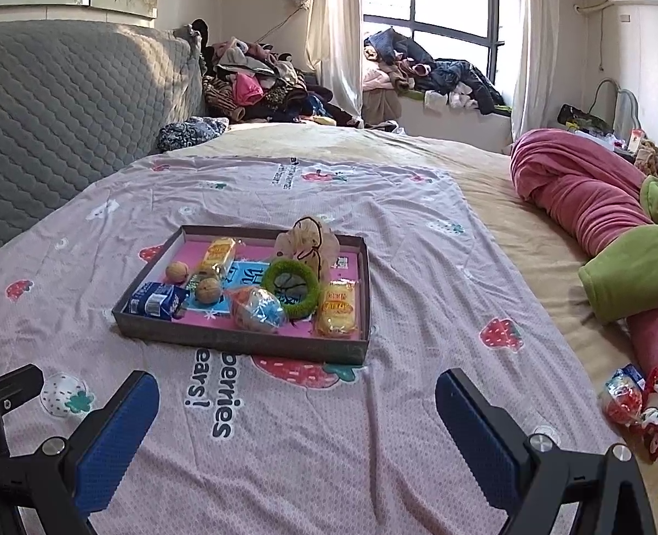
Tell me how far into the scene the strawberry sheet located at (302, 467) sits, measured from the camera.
about 23.4 centimetres
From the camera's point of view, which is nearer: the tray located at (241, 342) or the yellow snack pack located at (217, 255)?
the tray
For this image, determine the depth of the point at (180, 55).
about 132.2 centimetres
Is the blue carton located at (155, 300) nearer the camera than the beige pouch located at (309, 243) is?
yes
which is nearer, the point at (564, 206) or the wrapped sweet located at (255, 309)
the wrapped sweet located at (255, 309)
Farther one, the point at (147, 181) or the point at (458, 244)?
the point at (147, 181)
